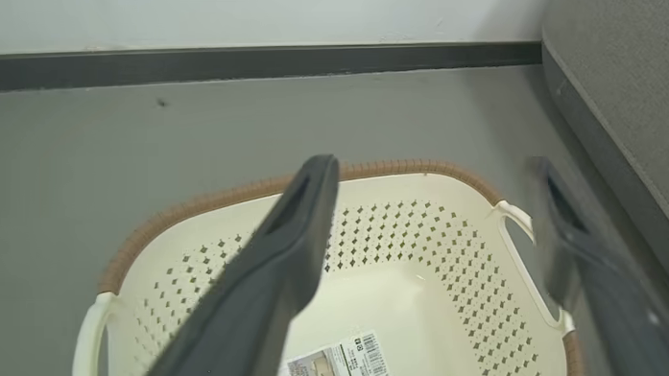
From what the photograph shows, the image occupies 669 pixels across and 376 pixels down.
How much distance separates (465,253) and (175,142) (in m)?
0.35

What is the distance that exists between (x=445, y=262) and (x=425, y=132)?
216mm

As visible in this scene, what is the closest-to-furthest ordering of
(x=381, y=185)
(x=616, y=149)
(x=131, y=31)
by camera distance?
(x=381, y=185)
(x=616, y=149)
(x=131, y=31)

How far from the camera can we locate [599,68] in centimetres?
49.0

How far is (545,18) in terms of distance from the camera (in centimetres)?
57.2

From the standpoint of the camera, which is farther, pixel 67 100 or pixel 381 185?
pixel 67 100

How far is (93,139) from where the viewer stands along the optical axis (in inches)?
22.18

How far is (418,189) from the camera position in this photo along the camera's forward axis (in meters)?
0.41

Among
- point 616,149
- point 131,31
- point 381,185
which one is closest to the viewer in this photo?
point 381,185

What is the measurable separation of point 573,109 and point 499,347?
0.33m

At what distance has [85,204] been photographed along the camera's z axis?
0.52 meters

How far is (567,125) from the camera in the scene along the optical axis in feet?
2.12

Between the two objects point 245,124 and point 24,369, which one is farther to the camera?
point 245,124

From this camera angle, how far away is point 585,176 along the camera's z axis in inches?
23.35

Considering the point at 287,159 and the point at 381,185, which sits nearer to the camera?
the point at 381,185

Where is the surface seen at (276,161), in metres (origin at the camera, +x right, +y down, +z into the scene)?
(-0.065, -0.032, 0.570)

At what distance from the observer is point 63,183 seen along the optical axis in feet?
1.74

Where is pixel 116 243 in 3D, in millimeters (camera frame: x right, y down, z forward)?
(-207, 52, 499)

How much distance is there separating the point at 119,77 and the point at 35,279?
9.84 inches

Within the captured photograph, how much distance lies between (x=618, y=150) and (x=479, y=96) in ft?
0.77

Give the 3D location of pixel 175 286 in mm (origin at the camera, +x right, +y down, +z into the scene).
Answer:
(-117, 73, 384)

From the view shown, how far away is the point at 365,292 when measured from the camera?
482 mm

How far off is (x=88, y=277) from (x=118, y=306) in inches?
7.41
